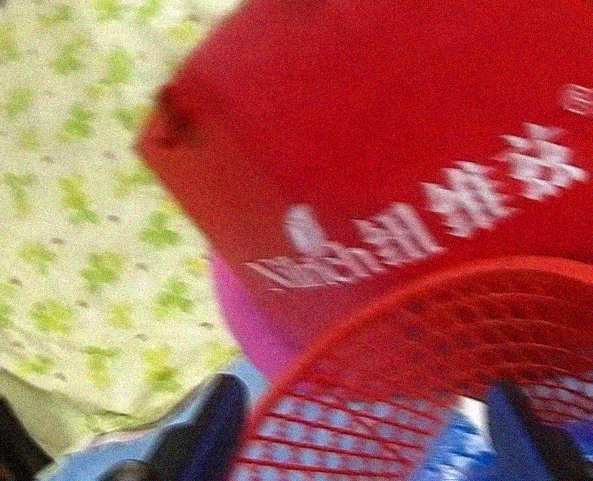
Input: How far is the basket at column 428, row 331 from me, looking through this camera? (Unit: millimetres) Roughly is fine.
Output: approx. 258 mm
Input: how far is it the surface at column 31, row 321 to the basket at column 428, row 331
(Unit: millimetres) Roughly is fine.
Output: approx. 1155 mm
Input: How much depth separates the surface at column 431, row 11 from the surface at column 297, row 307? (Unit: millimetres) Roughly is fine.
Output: approx. 182 mm
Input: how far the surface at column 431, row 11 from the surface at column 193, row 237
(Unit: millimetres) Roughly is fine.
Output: approx. 967 mm
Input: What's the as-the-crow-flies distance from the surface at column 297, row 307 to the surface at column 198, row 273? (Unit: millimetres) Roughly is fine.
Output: approx. 740 mm
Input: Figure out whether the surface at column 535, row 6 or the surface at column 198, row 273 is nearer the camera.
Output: the surface at column 535, row 6
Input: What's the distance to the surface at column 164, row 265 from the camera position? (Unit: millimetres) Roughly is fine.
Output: approx. 1087 mm
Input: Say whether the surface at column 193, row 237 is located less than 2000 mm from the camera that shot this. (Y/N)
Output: Y
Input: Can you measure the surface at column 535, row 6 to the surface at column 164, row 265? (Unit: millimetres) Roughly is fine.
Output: approx. 1034 mm
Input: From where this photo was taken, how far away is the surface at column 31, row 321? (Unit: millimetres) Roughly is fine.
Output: approx. 1071 mm
